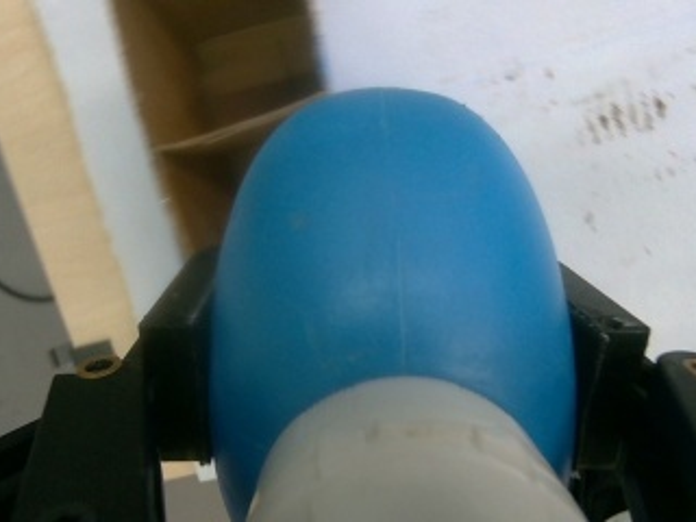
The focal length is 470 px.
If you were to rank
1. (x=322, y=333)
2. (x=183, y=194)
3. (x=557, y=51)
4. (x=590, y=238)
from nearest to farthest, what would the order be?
(x=322, y=333)
(x=183, y=194)
(x=557, y=51)
(x=590, y=238)

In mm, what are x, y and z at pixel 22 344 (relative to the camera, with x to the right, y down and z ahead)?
(-854, 220, 1186)

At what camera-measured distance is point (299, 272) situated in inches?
2.83

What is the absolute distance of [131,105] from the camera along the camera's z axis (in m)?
0.40

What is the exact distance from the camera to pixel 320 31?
386 mm

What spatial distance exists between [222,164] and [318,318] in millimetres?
316

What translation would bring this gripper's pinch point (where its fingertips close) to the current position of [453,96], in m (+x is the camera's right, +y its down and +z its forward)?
(0.084, -0.144, 0.283)

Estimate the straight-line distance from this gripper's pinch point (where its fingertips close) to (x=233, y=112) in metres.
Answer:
0.33

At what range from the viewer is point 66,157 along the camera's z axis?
1.392ft

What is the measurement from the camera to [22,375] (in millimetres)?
1201

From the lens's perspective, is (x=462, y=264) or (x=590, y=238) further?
(x=590, y=238)

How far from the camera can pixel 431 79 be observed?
1.292 feet

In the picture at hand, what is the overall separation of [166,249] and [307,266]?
15.24 inches

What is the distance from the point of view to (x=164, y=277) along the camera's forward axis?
16.89 inches

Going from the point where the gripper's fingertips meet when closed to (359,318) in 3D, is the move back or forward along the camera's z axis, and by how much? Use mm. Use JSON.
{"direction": "back", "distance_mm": 45}

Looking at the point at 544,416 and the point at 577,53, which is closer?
the point at 544,416

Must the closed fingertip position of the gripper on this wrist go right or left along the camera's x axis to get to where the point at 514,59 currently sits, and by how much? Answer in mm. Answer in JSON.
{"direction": "right", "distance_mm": 132}

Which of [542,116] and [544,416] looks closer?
[544,416]

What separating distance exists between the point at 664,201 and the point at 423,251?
42.9 cm

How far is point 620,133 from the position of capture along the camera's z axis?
0.40 metres

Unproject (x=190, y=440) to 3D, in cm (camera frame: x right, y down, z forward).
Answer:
(-2.6, 3.0, 7.6)

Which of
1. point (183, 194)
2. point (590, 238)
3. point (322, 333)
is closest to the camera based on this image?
point (322, 333)

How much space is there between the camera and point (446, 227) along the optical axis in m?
0.07

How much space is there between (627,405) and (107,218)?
0.44 meters

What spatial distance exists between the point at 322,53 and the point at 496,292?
364 mm

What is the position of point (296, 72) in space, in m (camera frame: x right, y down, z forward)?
(-0.043, -0.157, 0.392)

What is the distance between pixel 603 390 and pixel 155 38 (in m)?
0.31
